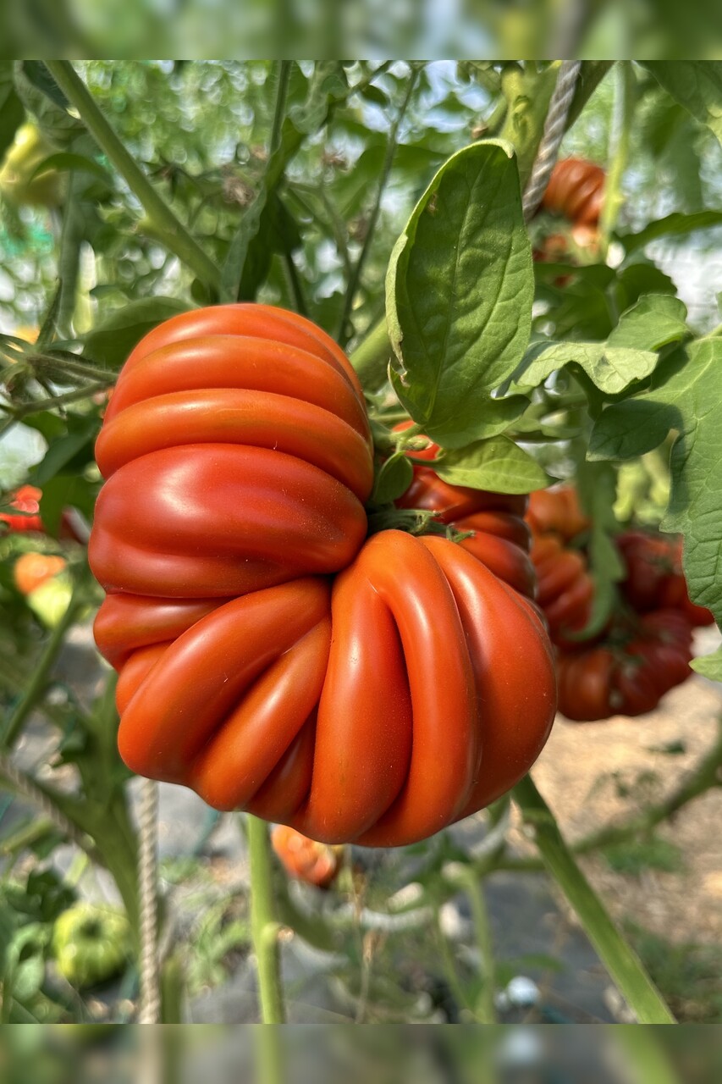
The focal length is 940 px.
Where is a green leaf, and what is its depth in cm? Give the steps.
Position in the image: (460, 295)
Opposite edges: (443, 445), (479, 143)
Size in pixels = sqrt((479 - 443)^2 + (445 - 143)^2) = 304 px
Actual size ≈ 7.4 cm
Depth = focal length * actual size / size in pixels = 940 * 7.4 / 304 = 22.9 cm
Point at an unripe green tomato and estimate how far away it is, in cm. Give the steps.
Position in the image: (91, 943)
Opposite edges: (76, 987), (104, 906)
Size in pixels = sqrt((104 - 76)^2 + (987 - 906)^2) = 86 px
Actual size ≈ 6.6 cm
Depth = focal length * actual size / size in pixels = 940 * 6.6 / 86 = 72.1 cm
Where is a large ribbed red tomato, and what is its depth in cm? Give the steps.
Position in the image: (294, 600)
Opposite edges: (138, 348), (437, 829)
Size in pixels = sqrt((437 - 138)^2 + (829 - 348)^2) = 566 px
Actual size ≈ 13.9 cm
Depth = focal length * actual size / size in pixels = 940 * 13.9 / 566 = 23.1 cm
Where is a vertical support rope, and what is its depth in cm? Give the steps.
Position in the image: (149, 903)
Opposite edges: (149, 779), (149, 1022)
Size in pixels = 1022 - 779 = 243 px
Actual size ≈ 8.6 cm
Depth = focal length * actual size / size in pixels = 940 * 8.6 / 243 = 33.3 cm
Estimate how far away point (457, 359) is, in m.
0.24
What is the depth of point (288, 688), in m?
0.23
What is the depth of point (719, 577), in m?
0.24
